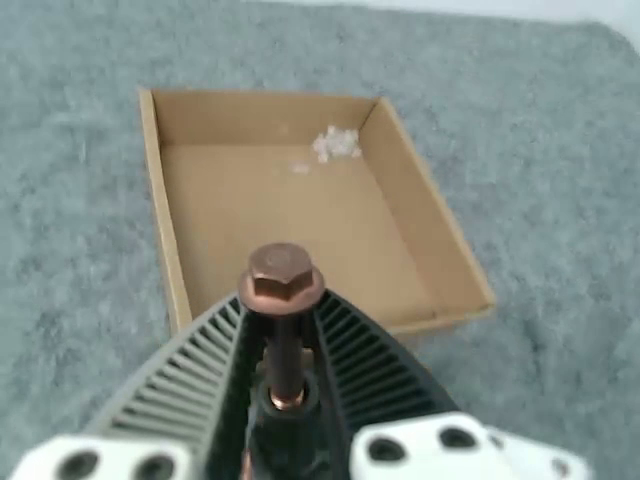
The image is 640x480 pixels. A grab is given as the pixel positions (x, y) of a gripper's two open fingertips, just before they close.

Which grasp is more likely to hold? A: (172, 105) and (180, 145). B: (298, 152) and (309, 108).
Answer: B

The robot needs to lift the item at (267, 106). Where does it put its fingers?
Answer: [[126, 242], [192, 230]]

